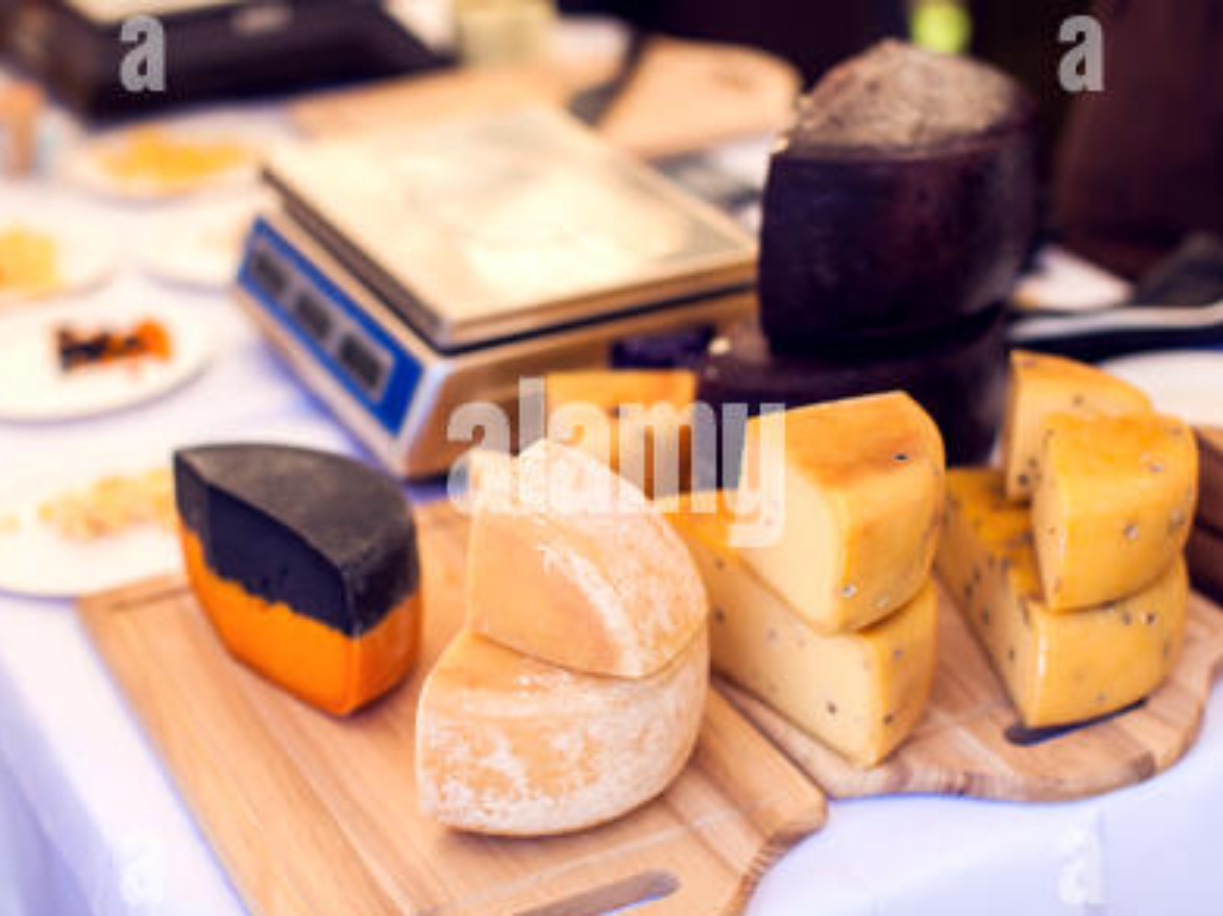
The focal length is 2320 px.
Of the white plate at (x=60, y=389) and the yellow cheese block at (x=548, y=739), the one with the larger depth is the white plate.
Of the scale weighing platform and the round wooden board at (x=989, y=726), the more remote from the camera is the scale weighing platform.
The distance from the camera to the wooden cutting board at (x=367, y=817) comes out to 3.7 feet.
